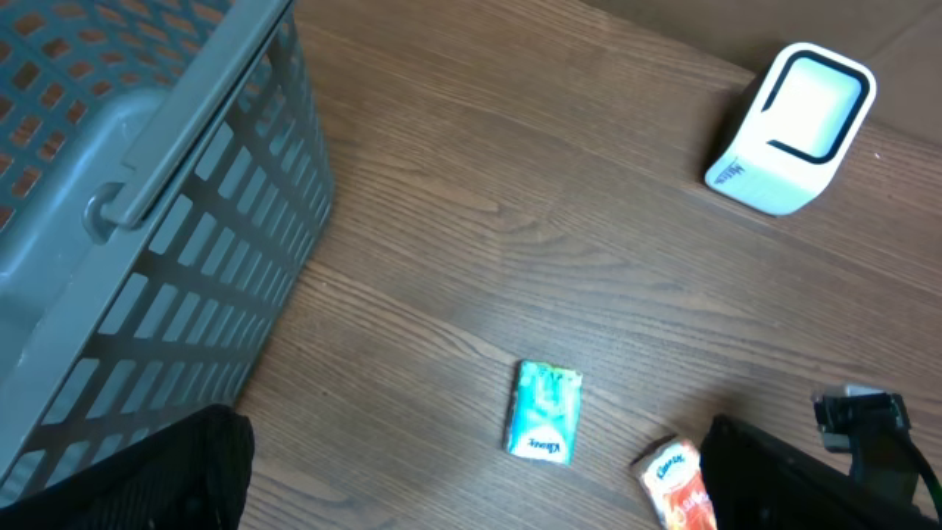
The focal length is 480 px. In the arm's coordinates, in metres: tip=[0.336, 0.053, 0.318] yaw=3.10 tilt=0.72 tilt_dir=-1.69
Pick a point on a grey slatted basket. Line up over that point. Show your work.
Grey slatted basket: pixel (168, 183)
Spot straight below the gripper: (445, 404)
Gap right in the image ≈ -0.100 m
Gap up in the image ≈ 0.077 m
Image right, in the arm's axes = (cos(yaw), sin(yaw)) = (cos(3.10), sin(3.10)) = (-0.999, 0.042)
Image up, in the arm's axes = (-sin(yaw), cos(yaw)) = (-0.042, -0.999)
Move = gap right · image right + gap up · image up = -0.100 · (-0.999, 0.042) + 0.077 · (-0.042, -0.999) = (0.097, -0.081) m
New position = tip + move = (0.336, 0.053) + (0.097, -0.081) = (0.433, -0.028) m
Distance to move = √(0.097² + (-0.081)²) = 0.126 m
Already lined up (within 0.02 m)? 0.126 ≥ 0.02, so no
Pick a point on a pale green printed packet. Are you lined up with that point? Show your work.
Pale green printed packet: pixel (548, 402)
Spot straight below the gripper: (445, 404)
Gap right in the image ≈ 0.082 m
Gap up in the image ≈ 0.002 m
Image right, in the arm's axes = (cos(yaw), sin(yaw)) = (cos(3.10), sin(3.10)) = (-0.999, 0.042)
Image up, in the arm's axes = (-sin(yaw), cos(yaw)) = (-0.042, -0.999)
Move = gap right · image right + gap up · image up = 0.082 · (-0.999, 0.042) + 0.002 · (-0.042, -0.999) = (-0.082, 0.001) m
New position = tip + move = (0.336, 0.053) + (-0.082, 0.001) = (0.254, 0.054) m
Distance to move = √((-0.082)² + 0.001²) = 0.082 m
Lined up (within 0.02 m)? 0.082 ≥ 0.02, so no
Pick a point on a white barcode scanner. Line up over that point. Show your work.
White barcode scanner: pixel (773, 170)
Spot straight below the gripper: (445, 404)
Gap right in the image ≈ 0.279 m
Gap up in the image ≈ 0.198 m
Image right, in the arm's axes = (cos(yaw), sin(yaw)) = (cos(3.10), sin(3.10)) = (-0.999, 0.042)
Image up, in the arm's axes = (-sin(yaw), cos(yaw)) = (-0.042, -0.999)
Move = gap right · image right + gap up · image up = 0.279 · (-0.999, 0.042) + 0.198 · (-0.042, -0.999) = (-0.287, -0.186) m
New position = tip + move = (0.336, 0.053) + (-0.287, -0.186) = (0.049, -0.133) m
Distance to move = √((-0.287)² + (-0.186)²) = 0.342 m
Already lined up (within 0.02 m)? 0.342 ≥ 0.02, so no
